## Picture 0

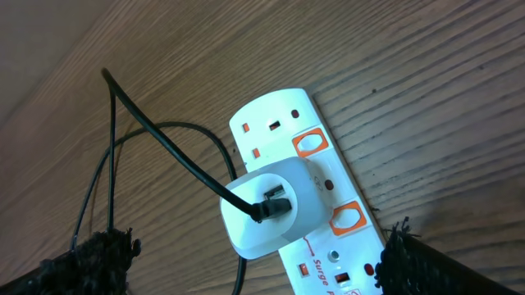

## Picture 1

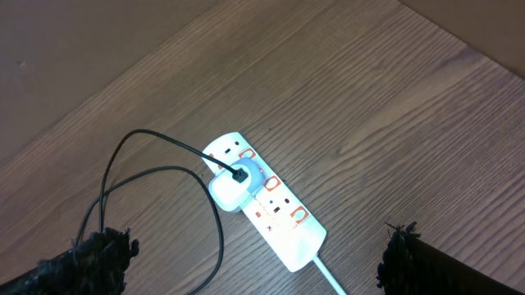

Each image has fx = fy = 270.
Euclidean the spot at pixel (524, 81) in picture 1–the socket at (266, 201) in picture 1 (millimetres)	383
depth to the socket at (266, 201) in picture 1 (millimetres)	345
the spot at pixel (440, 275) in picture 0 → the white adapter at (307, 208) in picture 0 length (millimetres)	80
